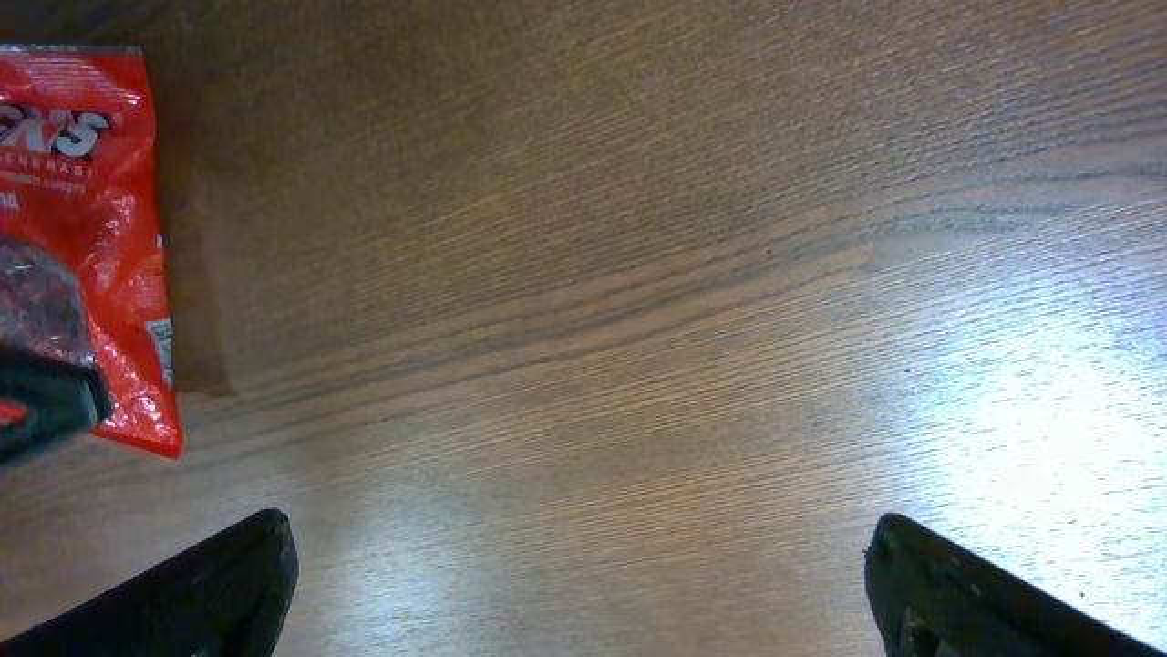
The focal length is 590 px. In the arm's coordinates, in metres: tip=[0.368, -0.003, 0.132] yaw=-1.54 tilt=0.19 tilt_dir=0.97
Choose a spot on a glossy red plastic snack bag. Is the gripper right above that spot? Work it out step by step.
Glossy red plastic snack bag: at (79, 210)
Where the gripper would land: (638, 305)
Offset right in the picture ≈ -0.211 m
Offset up in the picture ≈ 0.035 m
Picture right, in the arm's axes = (cos(yaw), sin(yaw)) = (cos(-1.54), sin(-1.54)) = (0.031, -1.000)
Picture up, in the arm's axes = (-sin(yaw), cos(yaw)) = (1.000, 0.031)
Move = offset right * picture right + offset up * picture up = -0.211 * (0.031, -1.000) + 0.035 * (1.000, 0.031) = (0.028, 0.212) m
Goal = tip + move = (0.368, -0.003) + (0.028, 0.212) = (0.396, 0.209) m
Length of the move = sqrt(0.028^2 + 0.212^2) = 0.214 m
Lined up (within 0.02 m)? 0.214 >= 0.02, so no
